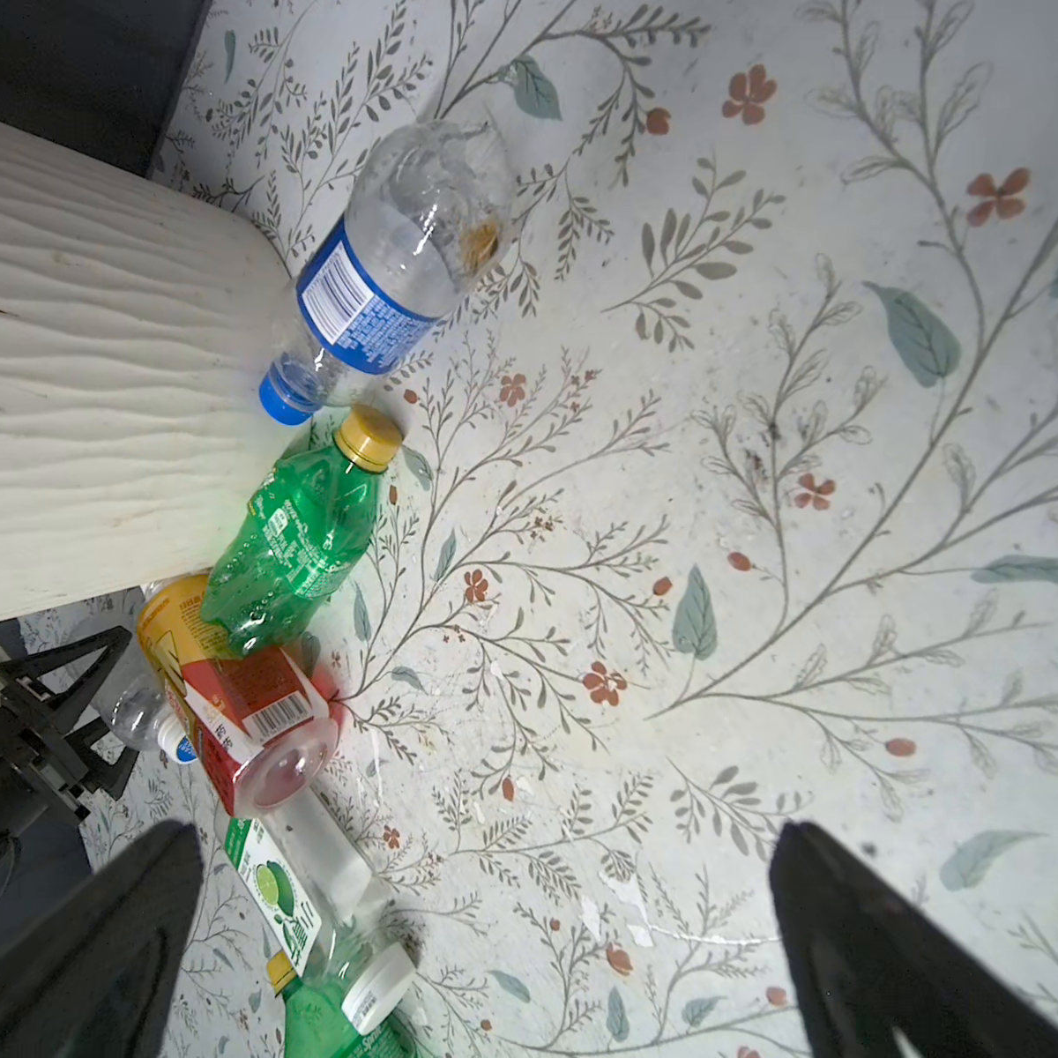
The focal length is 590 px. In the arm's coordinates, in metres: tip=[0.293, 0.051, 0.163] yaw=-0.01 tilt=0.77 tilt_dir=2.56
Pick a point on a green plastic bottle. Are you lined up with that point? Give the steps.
Green plastic bottle: at (309, 526)
Where the gripper would land, going straight down: (748, 636)
Error right in the picture ≈ -0.206 m
Error up in the picture ≈ 0.029 m
Picture right, in the arm's axes = (cos(yaw), sin(yaw)) = (cos(-0.01), sin(-0.01)) = (1.000, -0.010)
Picture up, in the arm's axes = (-sin(yaw), cos(yaw)) = (0.010, 1.000)
Move = error right × picture right + error up × picture up = -0.206 × (1.000, -0.010) + 0.029 × (0.010, 1.000) = (-0.206, 0.031) m
Goal = tip + move = (0.293, 0.051) + (-0.206, 0.031) = (0.087, 0.082) m
Length of the move = √((-0.206)² + 0.031²) = 0.208 m
Lined up (within 0.02 m)? 0.208 ≥ 0.02, so no
